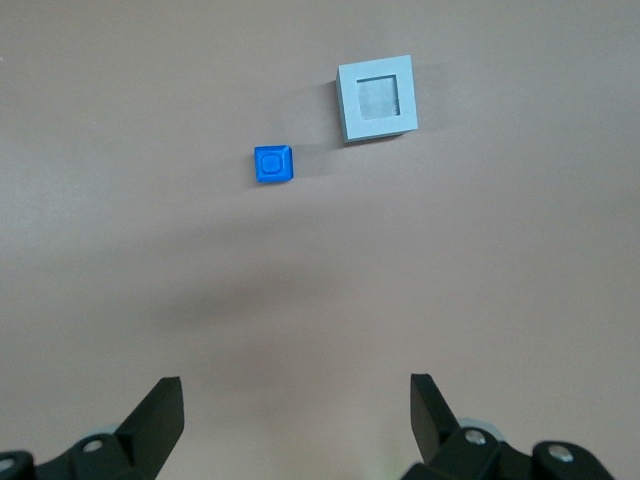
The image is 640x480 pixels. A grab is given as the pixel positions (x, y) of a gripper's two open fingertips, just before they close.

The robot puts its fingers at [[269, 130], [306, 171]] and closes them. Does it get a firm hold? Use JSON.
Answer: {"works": false, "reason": "slips"}

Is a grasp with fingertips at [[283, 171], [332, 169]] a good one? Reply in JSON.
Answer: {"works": false, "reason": "finger_hits_object"}

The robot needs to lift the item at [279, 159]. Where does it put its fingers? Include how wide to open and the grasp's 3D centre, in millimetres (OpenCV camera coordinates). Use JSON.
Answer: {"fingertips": [[250, 164], [299, 163]], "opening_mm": 67, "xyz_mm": [-67, -104, 520]}

